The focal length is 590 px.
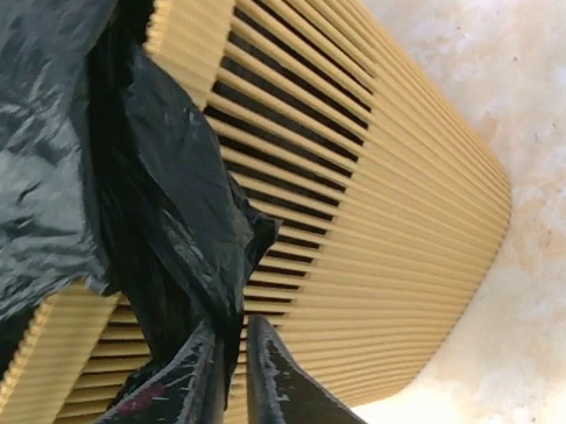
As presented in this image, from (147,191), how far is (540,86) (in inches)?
12.59

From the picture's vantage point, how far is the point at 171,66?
0.127m

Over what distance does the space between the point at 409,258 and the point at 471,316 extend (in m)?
0.126

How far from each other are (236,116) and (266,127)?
1.3 centimetres

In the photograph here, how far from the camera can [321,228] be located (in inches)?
7.94

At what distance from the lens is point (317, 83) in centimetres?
17.6

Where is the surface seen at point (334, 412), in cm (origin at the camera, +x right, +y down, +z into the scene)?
(0.7, 2.9, 8.5)

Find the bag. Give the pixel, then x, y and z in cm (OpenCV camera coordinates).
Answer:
(177, 186), at (-2.2, -0.5, 12.2)

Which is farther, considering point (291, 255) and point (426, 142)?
point (426, 142)

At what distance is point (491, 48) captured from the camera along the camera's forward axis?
1.303ft

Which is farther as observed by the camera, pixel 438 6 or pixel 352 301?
pixel 438 6

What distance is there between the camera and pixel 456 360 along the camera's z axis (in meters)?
0.370

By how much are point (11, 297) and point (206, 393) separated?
0.053 m

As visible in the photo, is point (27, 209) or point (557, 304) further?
point (557, 304)

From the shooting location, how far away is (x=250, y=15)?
149mm

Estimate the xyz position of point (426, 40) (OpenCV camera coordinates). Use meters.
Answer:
(0.100, -0.120, 0.428)

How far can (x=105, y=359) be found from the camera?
0.505ft

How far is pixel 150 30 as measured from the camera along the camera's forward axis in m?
0.123

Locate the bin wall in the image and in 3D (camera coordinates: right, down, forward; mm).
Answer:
(355, 186), at (25, -9, 207)
